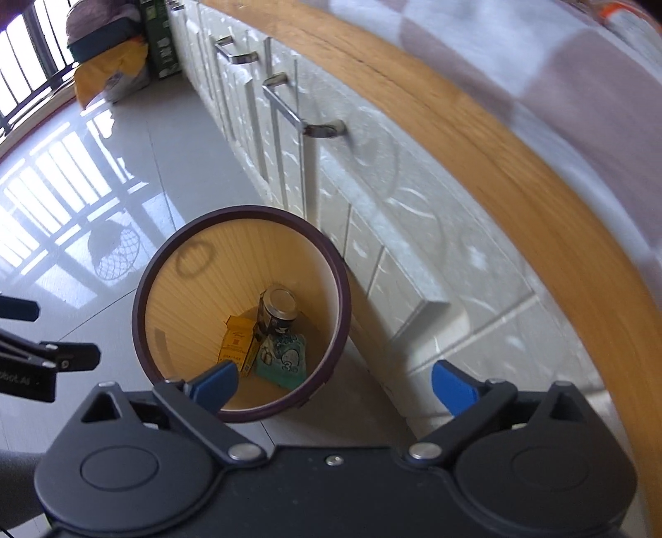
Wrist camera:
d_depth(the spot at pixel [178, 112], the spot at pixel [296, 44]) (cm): 71
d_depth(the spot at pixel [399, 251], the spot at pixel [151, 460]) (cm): 17
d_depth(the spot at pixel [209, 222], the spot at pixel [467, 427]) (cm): 28
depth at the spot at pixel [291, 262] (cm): 42
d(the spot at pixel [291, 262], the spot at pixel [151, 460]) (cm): 38
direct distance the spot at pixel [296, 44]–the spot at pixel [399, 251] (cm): 15
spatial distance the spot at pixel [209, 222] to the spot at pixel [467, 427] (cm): 36
